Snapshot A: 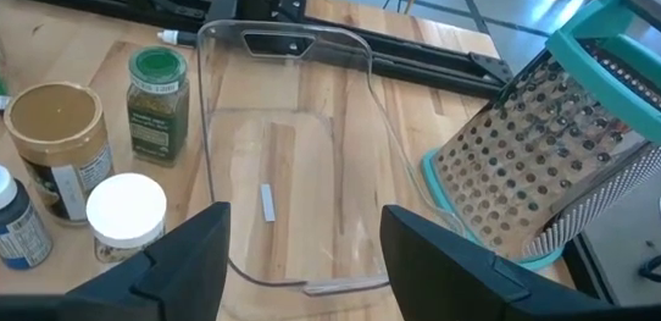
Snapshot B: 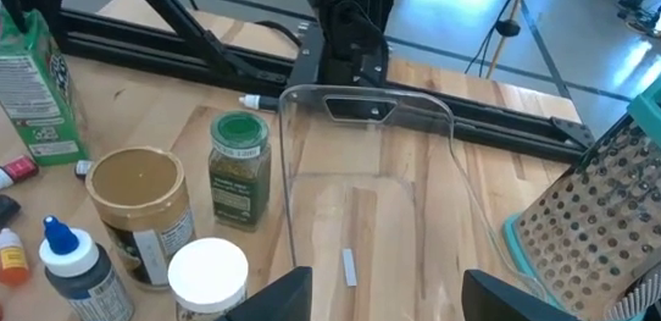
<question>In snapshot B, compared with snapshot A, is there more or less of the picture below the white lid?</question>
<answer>less</answer>
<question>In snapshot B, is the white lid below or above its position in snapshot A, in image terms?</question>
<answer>below</answer>
